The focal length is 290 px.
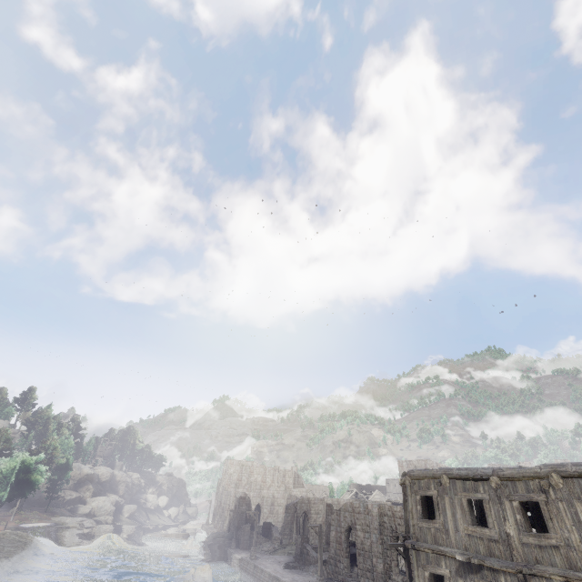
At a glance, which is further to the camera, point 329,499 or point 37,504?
point 37,504

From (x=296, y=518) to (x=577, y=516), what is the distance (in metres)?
50.5

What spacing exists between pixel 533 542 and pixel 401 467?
150ft

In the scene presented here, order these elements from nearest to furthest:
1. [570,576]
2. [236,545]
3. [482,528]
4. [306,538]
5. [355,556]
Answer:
[570,576], [482,528], [355,556], [306,538], [236,545]

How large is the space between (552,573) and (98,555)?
55.7 metres

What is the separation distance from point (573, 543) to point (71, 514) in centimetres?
9234

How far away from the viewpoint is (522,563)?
404 inches

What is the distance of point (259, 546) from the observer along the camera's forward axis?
4412 cm

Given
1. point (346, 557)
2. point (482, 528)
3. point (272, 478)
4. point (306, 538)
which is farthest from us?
point (272, 478)

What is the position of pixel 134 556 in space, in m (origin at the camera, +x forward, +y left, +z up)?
(42.84, 23.10, -39.16)

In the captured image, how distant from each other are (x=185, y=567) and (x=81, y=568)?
12481 mm

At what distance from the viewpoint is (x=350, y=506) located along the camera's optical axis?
31406mm

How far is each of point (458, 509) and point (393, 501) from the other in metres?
39.3

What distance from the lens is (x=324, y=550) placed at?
3716 centimetres

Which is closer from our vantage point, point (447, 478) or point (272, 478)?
point (447, 478)

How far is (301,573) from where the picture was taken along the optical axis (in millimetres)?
31094

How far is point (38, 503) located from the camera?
226 feet

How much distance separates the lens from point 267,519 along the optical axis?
6375 centimetres

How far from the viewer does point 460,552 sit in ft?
39.0

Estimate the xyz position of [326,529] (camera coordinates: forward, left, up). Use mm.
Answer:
(39281, -4849, -32223)

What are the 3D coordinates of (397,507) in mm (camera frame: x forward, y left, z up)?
(26547, -9748, -19786)

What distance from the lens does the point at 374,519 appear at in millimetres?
27953

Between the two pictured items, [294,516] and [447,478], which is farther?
[294,516]
